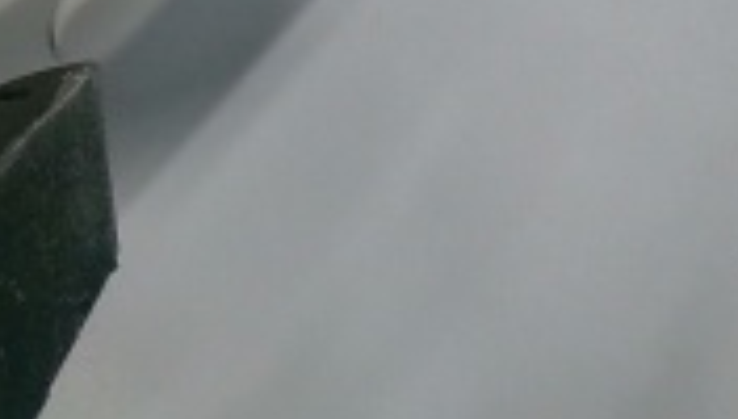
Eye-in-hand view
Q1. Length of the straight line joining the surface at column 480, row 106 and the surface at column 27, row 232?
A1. Approximately 14.2 cm.

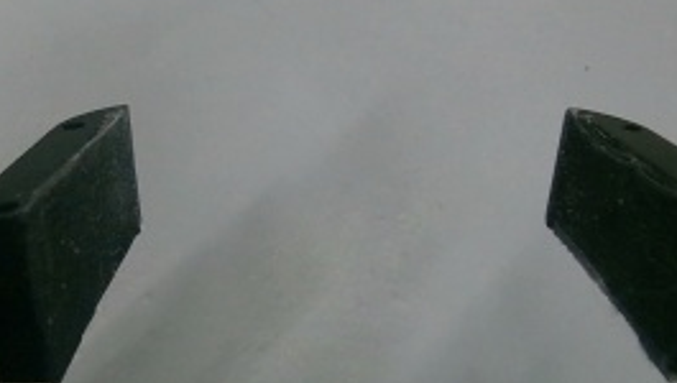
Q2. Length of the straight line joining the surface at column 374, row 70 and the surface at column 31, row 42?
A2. Approximately 10.3 cm.

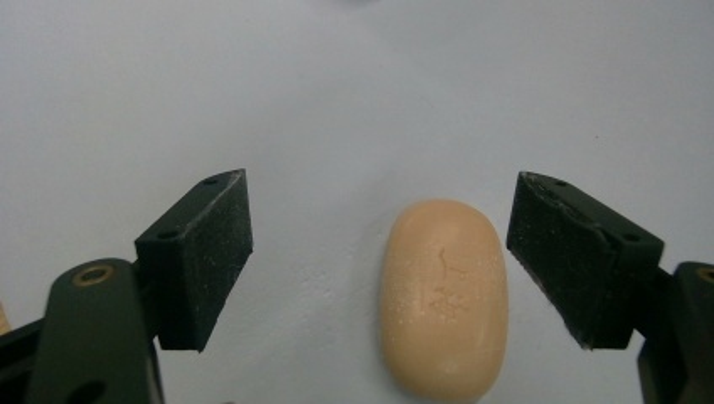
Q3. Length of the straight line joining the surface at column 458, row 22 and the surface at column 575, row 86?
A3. Approximately 9.2 cm.

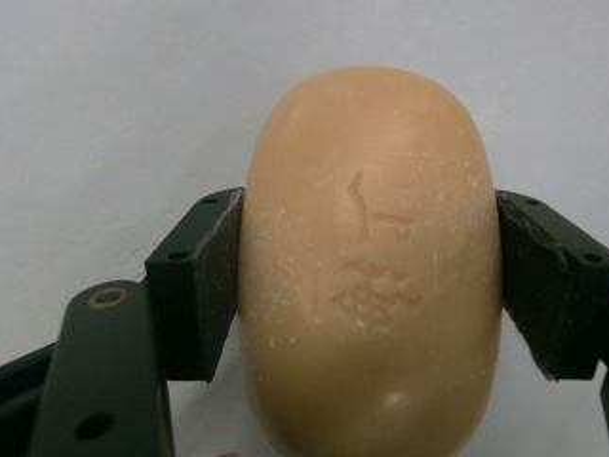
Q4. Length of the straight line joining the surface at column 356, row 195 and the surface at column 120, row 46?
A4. Approximately 10.4 cm.

